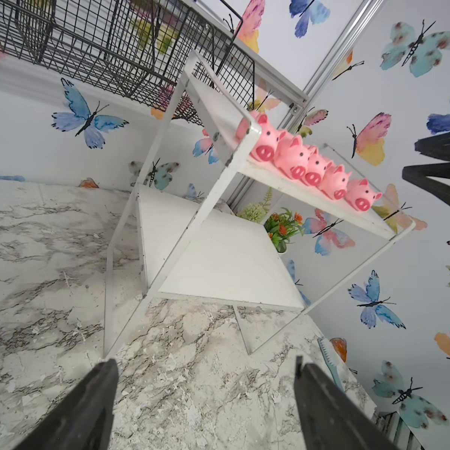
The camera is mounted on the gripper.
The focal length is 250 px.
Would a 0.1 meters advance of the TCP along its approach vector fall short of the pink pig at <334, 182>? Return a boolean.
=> True
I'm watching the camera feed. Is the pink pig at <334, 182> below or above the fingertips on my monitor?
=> Above
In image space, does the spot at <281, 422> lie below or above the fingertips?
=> Below
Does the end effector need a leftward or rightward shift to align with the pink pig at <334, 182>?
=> Right!
